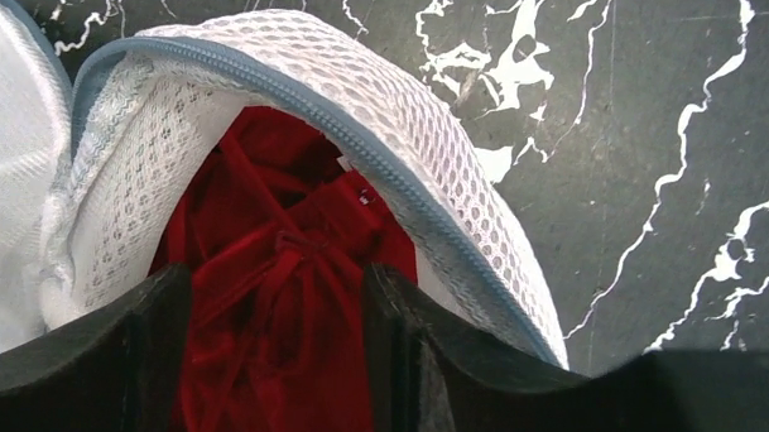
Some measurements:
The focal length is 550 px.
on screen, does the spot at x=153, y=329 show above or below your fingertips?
Below.
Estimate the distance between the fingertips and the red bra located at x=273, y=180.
About 1.4 inches.
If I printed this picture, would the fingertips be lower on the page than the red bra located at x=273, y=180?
Yes.
